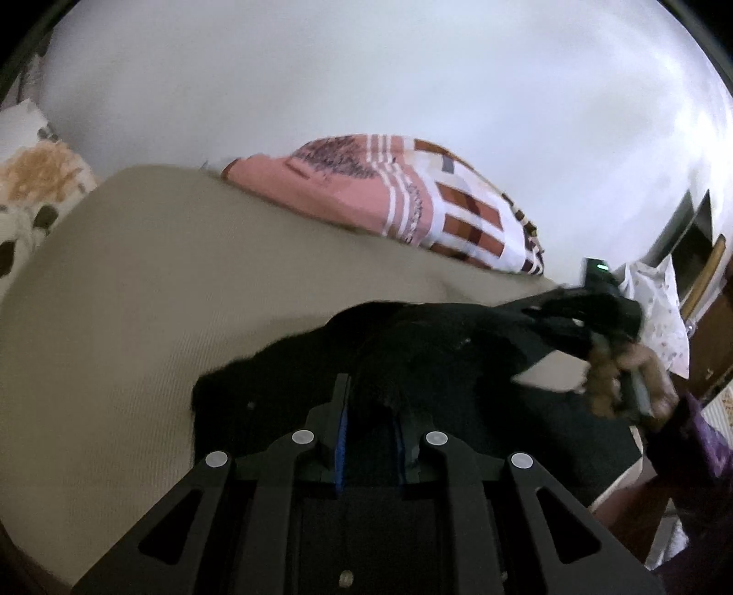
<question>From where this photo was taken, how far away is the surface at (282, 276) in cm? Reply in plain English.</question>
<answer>About 31.6 cm from the camera.</answer>
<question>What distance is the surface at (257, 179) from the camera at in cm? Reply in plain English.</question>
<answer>That's 39.5 cm.</answer>
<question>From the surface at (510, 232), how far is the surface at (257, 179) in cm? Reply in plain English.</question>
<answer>Around 50.6 cm.</answer>
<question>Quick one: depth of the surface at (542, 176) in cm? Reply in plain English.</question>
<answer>Depth: 60.1 cm.</answer>
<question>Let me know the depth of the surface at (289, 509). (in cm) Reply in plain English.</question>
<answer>The camera is 5.2 cm from the surface at (289, 509).</answer>
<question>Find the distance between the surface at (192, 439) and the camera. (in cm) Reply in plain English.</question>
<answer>It's about 16.6 cm away.</answer>
